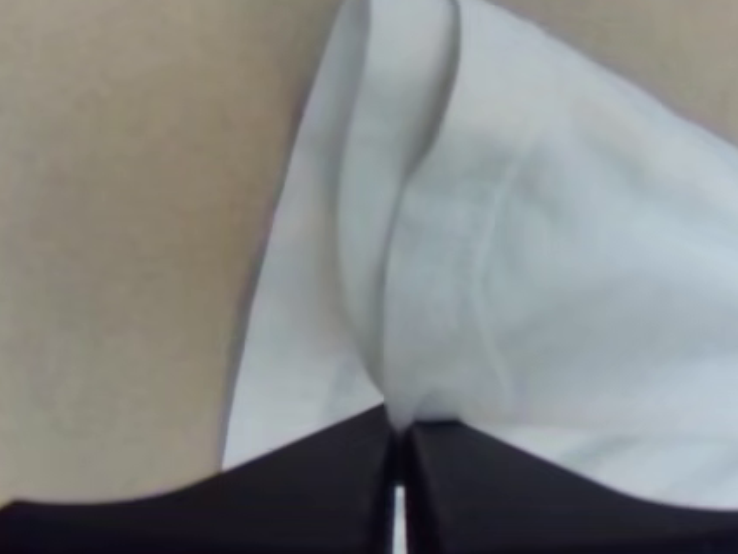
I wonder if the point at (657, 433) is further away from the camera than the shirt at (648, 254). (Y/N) Y
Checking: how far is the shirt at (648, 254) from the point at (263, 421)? 107mm
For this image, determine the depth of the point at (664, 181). 140mm
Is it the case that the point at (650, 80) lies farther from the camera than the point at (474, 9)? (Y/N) Y
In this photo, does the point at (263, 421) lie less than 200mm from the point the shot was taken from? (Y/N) Y
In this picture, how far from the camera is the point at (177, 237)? 126mm
